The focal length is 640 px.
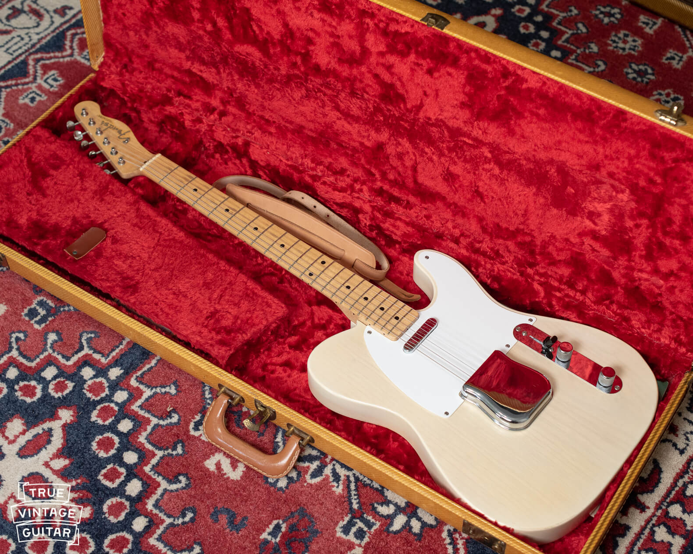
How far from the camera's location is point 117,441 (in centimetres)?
138

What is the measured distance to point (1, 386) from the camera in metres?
1.44

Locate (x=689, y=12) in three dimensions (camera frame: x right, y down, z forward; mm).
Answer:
(1086, -839, 2031)

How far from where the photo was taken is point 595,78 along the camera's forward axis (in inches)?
43.6

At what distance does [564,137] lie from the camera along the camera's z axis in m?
1.14

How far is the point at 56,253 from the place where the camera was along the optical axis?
1438 mm

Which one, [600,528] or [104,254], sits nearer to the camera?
[600,528]

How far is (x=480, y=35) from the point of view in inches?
44.9

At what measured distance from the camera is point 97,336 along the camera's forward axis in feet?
4.96

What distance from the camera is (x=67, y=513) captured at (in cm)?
130

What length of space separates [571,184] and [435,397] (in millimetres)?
478

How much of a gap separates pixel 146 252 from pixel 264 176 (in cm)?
34

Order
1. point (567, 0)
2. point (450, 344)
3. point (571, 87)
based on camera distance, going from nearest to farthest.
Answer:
1. point (571, 87)
2. point (450, 344)
3. point (567, 0)

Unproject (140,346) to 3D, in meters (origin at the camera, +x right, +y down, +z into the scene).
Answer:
(-0.49, 0.16, 1.51)

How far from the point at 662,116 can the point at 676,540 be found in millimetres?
847

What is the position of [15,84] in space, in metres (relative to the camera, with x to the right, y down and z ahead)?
(-0.98, -0.57, 1.90)

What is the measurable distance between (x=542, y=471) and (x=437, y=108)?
0.70 metres

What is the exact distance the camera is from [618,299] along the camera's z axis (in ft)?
4.21

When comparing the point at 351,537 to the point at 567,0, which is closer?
the point at 351,537

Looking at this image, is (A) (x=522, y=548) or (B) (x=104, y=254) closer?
(A) (x=522, y=548)

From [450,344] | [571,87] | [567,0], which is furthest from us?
[567,0]

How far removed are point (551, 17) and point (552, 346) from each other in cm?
130

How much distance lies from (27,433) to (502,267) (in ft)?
3.57
